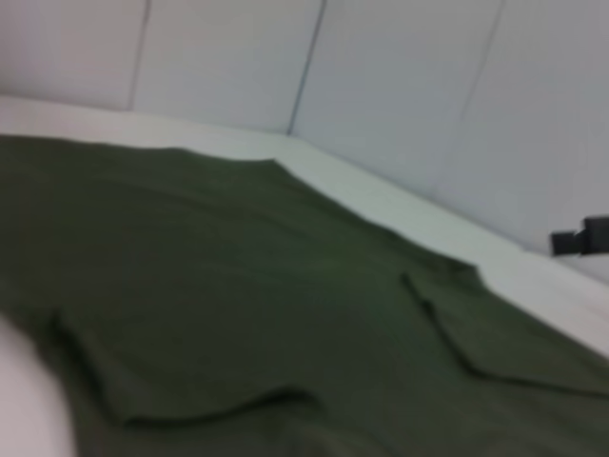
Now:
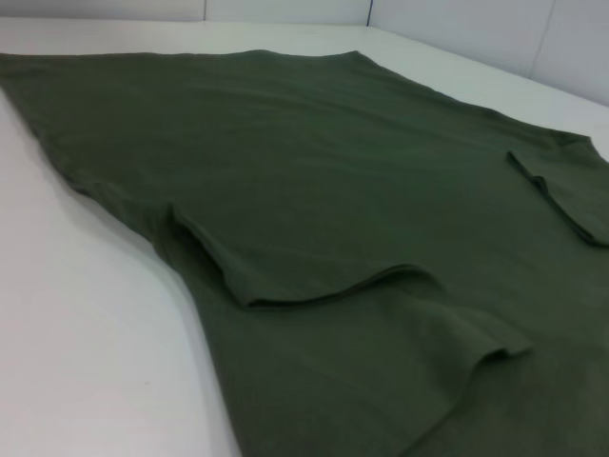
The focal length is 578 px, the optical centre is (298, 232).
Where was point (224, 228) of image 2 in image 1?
[113, 332]
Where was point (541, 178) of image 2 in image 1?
[431, 302]
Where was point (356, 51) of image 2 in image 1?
[274, 159]
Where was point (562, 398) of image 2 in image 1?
out of view
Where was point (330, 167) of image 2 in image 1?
[234, 274]
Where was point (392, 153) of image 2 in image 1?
[296, 265]
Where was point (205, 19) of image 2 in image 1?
[129, 109]
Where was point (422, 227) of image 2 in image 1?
[315, 344]
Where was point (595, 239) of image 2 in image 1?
[474, 368]
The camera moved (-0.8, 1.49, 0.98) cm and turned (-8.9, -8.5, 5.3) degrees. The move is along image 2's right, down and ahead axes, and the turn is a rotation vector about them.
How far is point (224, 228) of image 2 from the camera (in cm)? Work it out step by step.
In image 1: (113, 332)
Lens distortion: small
With the camera's turn undone = (113, 332) rotated by (8.9, 8.5, -5.3) degrees = (211, 251)
Disparity in y = 251 - 228 = 23 px
Pixels from centre = 251 - 232 = 19 px
Depth = (focal length * move down - pixels from centre * move ahead) / disparity = (578 * 1.49 - 19 * 0.98) / 23 = (861.22 - 18.62) / 23 = 842.6 / 23 = 36.6 cm
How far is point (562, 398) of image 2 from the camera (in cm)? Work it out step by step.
In image 1: out of view, so can't triangulate
Estimated depth: about 26.6 cm
